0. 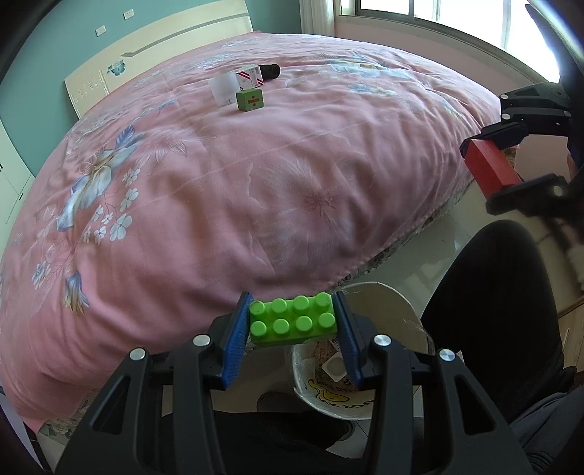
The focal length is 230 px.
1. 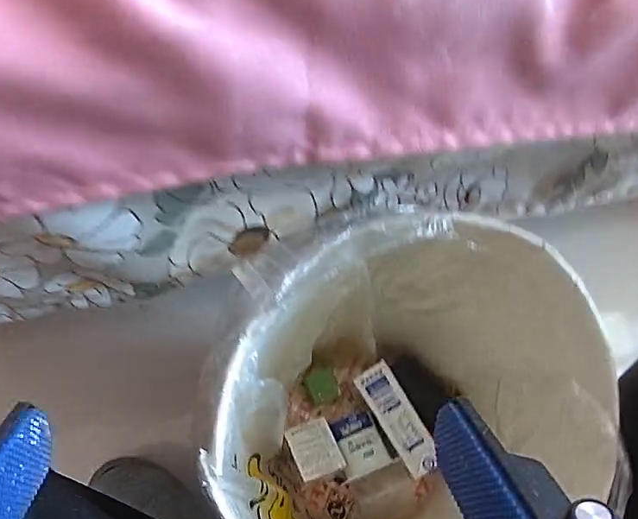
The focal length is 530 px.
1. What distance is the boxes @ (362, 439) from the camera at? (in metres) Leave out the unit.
0.484
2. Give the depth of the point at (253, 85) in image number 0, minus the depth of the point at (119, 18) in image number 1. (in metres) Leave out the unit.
0.225
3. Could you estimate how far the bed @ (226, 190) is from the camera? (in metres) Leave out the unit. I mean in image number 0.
0.191
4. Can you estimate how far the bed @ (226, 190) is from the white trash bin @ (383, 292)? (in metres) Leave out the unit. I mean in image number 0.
0.333
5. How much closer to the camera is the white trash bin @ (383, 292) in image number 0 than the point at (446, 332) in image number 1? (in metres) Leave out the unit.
0.064
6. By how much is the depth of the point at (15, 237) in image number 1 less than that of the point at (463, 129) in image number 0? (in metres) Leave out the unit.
0.072
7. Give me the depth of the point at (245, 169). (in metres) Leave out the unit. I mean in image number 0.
0.199
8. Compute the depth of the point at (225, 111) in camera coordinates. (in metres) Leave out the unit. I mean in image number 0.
0.288
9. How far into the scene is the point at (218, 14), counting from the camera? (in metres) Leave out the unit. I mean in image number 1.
0.130
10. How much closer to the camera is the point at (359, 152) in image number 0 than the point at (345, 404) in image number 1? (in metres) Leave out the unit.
0.288
